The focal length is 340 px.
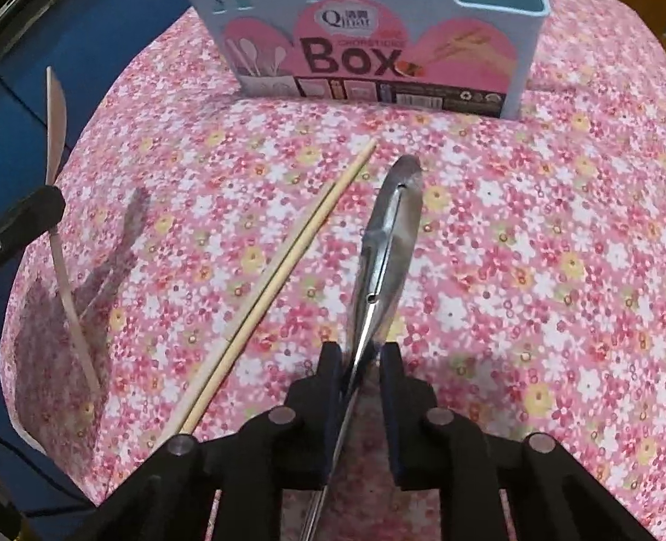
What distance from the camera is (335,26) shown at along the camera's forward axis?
0.131 meters

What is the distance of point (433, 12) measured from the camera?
109 millimetres

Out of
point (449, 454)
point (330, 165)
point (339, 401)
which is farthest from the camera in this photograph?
point (330, 165)

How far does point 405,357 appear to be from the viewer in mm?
125

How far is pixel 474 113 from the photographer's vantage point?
0.536 feet

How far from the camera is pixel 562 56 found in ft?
0.545

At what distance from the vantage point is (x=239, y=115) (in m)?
0.193

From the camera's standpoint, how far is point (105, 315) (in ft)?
0.539

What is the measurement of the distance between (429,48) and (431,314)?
0.124 metres

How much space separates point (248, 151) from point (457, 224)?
0.119 meters

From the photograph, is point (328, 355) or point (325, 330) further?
point (325, 330)

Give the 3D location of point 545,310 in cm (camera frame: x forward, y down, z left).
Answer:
(11.8, 1.7, -8.7)

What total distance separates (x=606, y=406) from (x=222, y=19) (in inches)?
10.62

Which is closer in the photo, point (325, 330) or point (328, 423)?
point (328, 423)

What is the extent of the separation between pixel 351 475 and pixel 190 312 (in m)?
0.103

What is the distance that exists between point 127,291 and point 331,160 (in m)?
0.134

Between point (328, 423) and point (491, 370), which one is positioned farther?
point (491, 370)

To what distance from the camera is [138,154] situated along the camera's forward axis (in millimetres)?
207

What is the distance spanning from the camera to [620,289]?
110 mm

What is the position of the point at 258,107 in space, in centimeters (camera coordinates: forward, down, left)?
(19.3, -10.4, 4.9)

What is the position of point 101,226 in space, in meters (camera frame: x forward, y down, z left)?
(0.191, -0.029, 0.161)

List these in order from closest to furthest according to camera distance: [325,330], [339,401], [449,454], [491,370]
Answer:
[449,454] < [339,401] < [491,370] < [325,330]

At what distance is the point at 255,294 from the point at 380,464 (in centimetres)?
8.8
